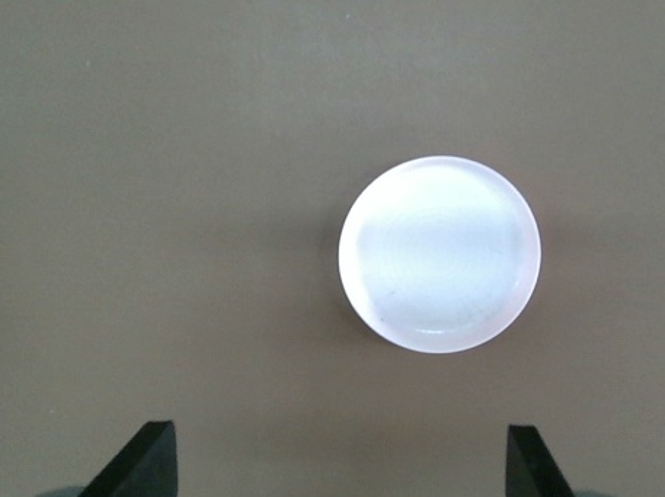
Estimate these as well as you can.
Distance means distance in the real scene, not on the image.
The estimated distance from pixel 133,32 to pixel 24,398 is 38 centimetres.
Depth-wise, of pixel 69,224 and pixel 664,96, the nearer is pixel 664,96.
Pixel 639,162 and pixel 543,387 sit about 24 centimetres from each other.
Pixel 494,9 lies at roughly 48 centimetres from the camera.
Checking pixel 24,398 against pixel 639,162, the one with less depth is pixel 639,162.
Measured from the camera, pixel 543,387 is 54 centimetres away.
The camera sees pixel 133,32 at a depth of 52 centimetres.
